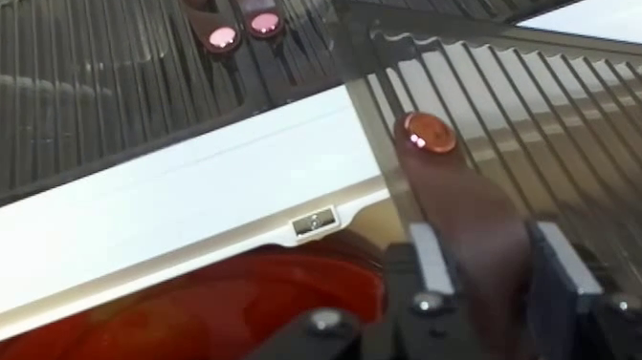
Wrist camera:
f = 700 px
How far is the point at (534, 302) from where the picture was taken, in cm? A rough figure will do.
approximately 15 cm
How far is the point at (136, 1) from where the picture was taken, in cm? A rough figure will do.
approximately 45 cm
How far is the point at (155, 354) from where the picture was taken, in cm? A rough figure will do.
approximately 41 cm
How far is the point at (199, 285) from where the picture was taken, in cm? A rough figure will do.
approximately 39 cm
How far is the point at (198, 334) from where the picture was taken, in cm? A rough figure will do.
approximately 41 cm
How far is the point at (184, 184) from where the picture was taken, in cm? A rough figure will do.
approximately 33 cm
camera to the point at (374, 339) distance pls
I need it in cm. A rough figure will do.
approximately 12 cm
